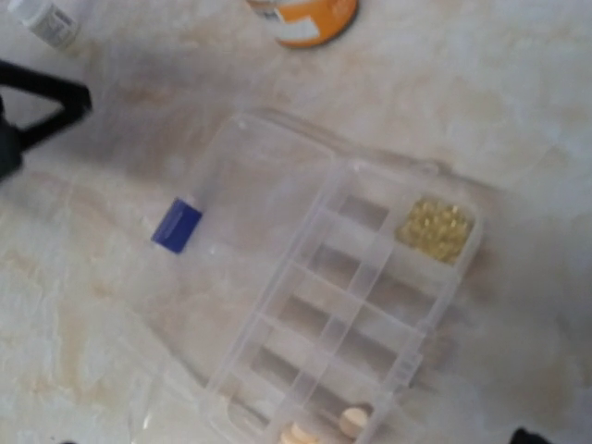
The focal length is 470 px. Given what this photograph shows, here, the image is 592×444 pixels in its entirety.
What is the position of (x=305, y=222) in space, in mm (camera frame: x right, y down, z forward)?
(6, 0, 213)

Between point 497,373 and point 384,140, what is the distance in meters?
0.110

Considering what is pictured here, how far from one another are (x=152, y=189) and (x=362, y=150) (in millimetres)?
126

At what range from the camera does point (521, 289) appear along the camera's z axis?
162 mm

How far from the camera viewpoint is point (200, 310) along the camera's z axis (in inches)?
8.76

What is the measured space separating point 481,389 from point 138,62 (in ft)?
0.990

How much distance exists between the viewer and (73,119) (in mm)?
237

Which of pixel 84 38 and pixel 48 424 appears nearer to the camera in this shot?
pixel 48 424

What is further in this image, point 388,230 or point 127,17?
point 127,17

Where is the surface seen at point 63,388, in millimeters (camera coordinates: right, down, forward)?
(-131, 95, 248)

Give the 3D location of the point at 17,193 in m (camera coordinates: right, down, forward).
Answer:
(-0.218, -0.023, 0.343)

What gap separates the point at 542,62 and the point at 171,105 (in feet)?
0.692

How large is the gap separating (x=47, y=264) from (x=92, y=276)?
0.166 ft

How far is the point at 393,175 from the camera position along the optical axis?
0.202 m

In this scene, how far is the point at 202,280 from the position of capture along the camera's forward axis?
22.8 centimetres

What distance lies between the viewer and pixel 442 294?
0.175 metres

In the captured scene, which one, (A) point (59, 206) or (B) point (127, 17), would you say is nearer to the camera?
(A) point (59, 206)

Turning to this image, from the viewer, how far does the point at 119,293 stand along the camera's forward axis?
0.251 m

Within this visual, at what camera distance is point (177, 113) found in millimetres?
282

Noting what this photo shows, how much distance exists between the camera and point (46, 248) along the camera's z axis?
29.9 centimetres

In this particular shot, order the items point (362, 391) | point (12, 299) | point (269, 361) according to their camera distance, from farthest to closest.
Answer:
point (12, 299), point (269, 361), point (362, 391)

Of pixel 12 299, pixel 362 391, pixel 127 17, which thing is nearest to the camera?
pixel 362 391

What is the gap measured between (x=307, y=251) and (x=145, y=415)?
11.4 centimetres
